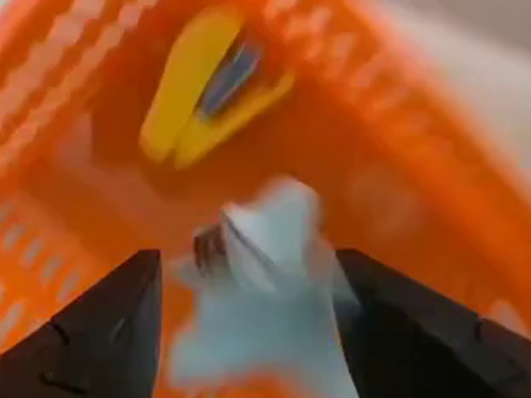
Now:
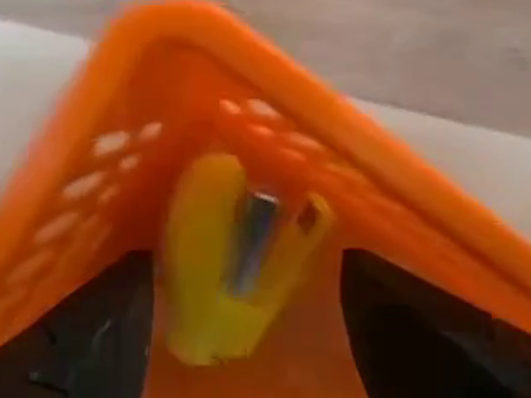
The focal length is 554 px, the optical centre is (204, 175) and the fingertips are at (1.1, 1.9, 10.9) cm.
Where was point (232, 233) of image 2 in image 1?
[215, 75]
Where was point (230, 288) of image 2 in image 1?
[201, 114]
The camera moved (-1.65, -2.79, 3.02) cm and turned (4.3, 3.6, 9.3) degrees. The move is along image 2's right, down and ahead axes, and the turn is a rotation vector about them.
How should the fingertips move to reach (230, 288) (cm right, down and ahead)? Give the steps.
In image 1: (201, 114)
Lens distortion: small
Without the rotation = (201, 114) rotated by (-4.3, -3.6, -9.3) degrees = (160, 160)
Disparity in y = 160 − 288 = -128 px
Pixels from centre = 160 − 175 = -15 px
Depth = (focal length × move down − pixels from centre × move ahead) ÷ disparity = (554 × (-2.79) − (-15) × 3.02) ÷ (-128) = (-1545.66 − (-45.3)) ÷ (-128) = -1500.36 ÷ (-128) = 11.7 cm
Right of the camera = (x − centre x) × depth ÷ focal length = (230 − 204) × 11.7 ÷ 554 = 0.5 cm
Down from the camera = (y − centre y) × depth ÷ focal length = (288 − 175) × 11.7 ÷ 554 = 2.4 cm
Offset = (right, down, depth) − fingertips = (0.5, 2.4, 11.7) − (1.1, 1.9, 10.9) = (-0.6, 0.5, 0.8) cm
Is that point where the fingertips would close? maybe
